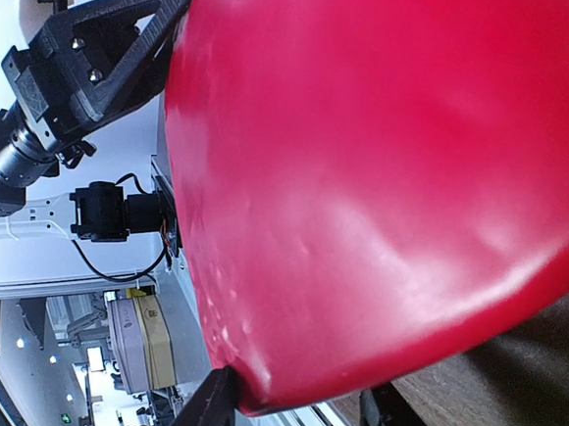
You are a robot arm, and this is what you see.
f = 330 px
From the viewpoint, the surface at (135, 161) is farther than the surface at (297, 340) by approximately 59 cm.
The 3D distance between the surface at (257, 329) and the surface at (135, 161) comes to 67 cm.
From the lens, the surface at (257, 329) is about 8 cm away.
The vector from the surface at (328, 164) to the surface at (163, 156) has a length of 55 cm.
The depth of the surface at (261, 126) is 8 cm.
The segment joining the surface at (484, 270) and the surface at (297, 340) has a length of 4 cm.
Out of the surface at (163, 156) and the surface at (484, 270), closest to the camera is the surface at (484, 270).
